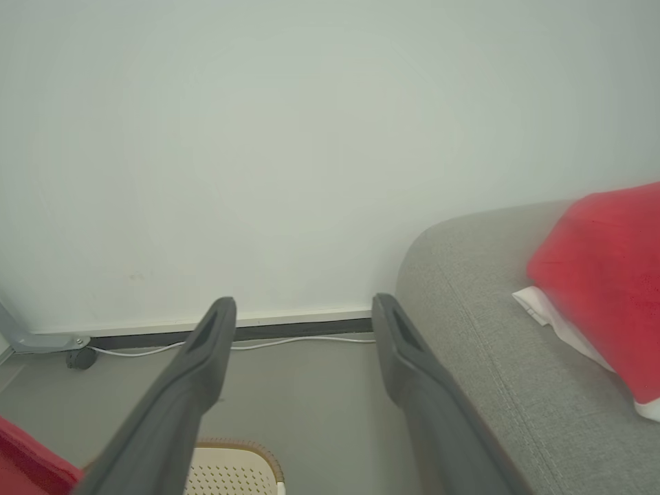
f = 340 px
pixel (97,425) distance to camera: 65 cm
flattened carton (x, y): not in view
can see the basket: yes
